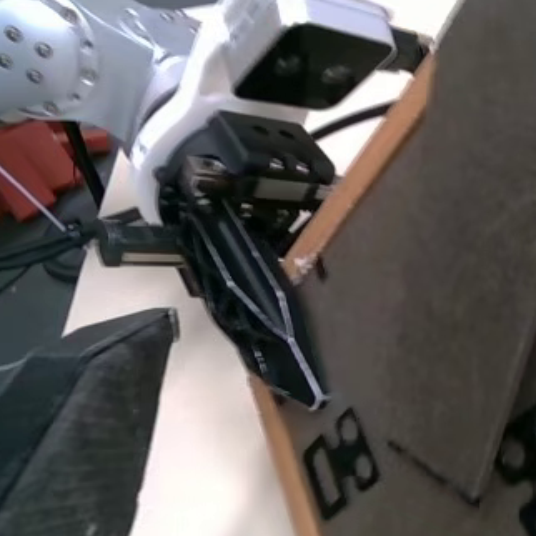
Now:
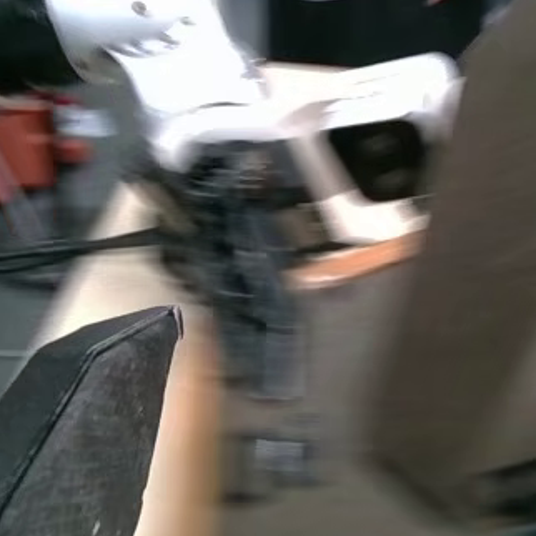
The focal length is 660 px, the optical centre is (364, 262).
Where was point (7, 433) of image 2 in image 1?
on the gripper
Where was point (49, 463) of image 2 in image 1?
on the gripper
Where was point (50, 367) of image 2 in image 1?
on the gripper
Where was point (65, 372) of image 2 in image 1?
on the gripper
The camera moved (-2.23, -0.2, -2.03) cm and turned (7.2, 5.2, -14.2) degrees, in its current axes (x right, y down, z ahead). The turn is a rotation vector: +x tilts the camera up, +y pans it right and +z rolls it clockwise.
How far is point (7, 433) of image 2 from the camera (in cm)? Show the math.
Match in image 1: it moves with the camera, so can't triangulate
Estimated depth ≈ 6.4 cm
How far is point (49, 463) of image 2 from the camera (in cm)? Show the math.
Match in image 1: it moves with the camera, so can't triangulate
Estimated depth ≈ 6.3 cm
